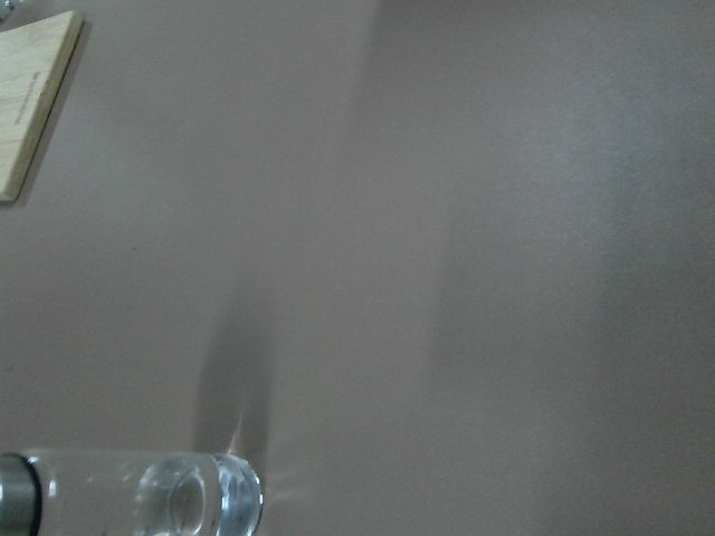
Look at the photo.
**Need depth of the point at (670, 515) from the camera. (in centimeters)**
24.4 cm

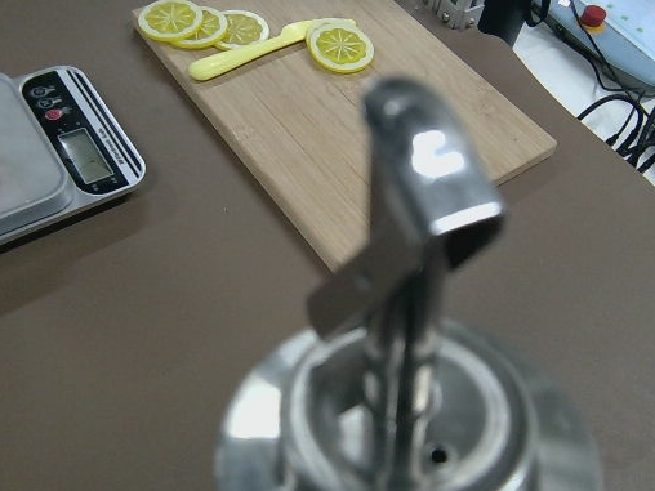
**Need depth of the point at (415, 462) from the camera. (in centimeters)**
12.1 cm

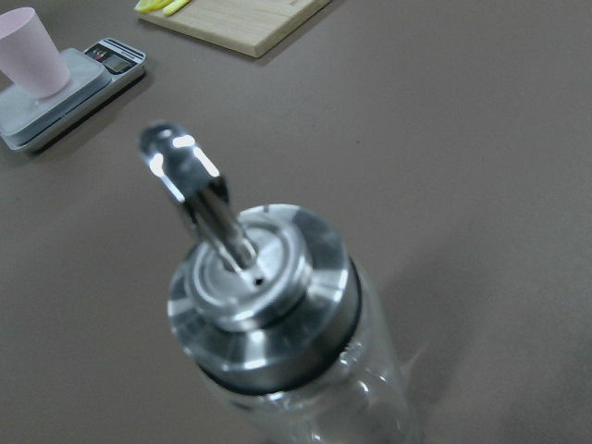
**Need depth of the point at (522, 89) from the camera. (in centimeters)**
35.5 cm

